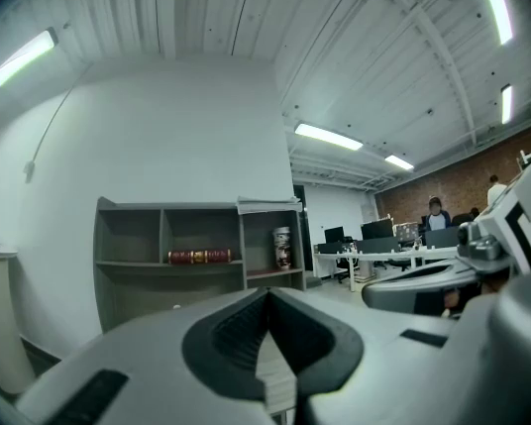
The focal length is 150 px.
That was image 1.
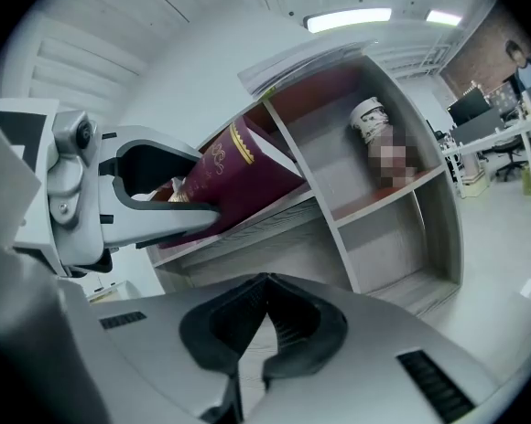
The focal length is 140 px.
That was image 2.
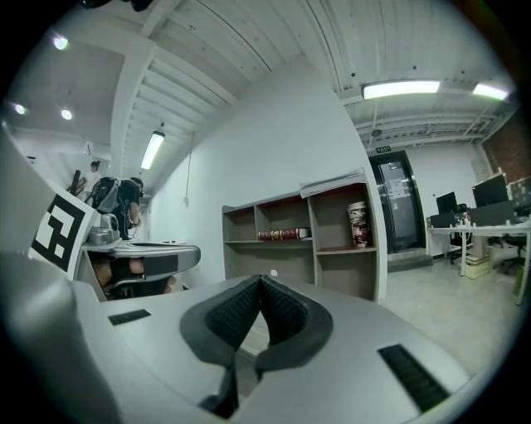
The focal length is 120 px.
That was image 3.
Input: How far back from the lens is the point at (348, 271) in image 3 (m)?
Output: 0.51 meters
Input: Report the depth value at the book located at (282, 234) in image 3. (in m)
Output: 0.54 meters
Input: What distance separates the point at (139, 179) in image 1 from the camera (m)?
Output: 0.61 meters
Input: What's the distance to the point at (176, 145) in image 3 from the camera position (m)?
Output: 2.04 meters
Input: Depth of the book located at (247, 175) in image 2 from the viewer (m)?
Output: 0.10 meters
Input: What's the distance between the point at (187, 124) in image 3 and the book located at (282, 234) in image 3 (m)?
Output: 2.35 meters
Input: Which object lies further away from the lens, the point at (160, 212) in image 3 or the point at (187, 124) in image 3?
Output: The point at (160, 212) in image 3
